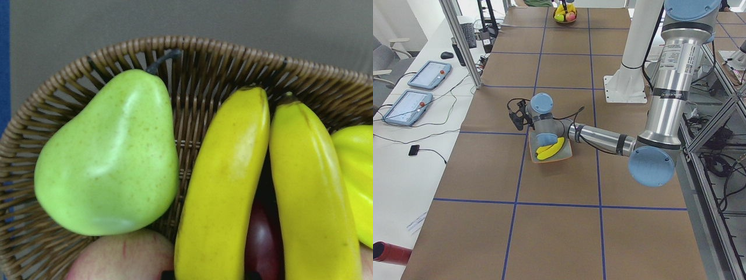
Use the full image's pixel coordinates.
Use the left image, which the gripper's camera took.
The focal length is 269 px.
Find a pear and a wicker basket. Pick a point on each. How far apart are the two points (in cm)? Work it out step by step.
Pear: at (108, 157), depth ≈ 12.6 cm
Wicker basket: at (69, 81), depth ≈ 14.2 cm
Difference in the image plane ≈ 4.6 cm
Depth difference = 14.2 − 12.6 = 1.6 cm
Total distance = √(difference in the image plane² + depth difference²) = √(4.6² + 1.6²) = 4.9 cm
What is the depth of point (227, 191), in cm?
12.3
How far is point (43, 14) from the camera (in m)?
0.167
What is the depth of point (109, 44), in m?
0.176
